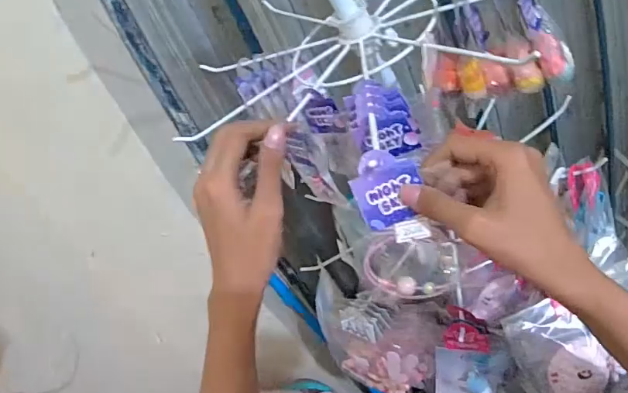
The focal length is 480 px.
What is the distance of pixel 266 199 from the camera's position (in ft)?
0.931

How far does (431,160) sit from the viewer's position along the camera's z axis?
26.9 centimetres

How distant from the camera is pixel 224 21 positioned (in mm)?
743

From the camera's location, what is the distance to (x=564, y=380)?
15.11 inches

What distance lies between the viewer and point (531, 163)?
9.41 inches

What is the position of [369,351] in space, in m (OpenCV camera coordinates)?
(0.061, 0.182, 0.538)

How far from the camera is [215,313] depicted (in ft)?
0.974

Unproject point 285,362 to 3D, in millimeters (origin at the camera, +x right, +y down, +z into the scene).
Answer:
(-64, 329, 912)

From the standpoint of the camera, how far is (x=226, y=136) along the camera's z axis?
287 mm

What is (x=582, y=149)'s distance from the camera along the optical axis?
3.299 ft

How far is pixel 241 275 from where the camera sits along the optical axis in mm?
284

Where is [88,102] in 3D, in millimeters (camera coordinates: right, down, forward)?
(-310, -122, 589)
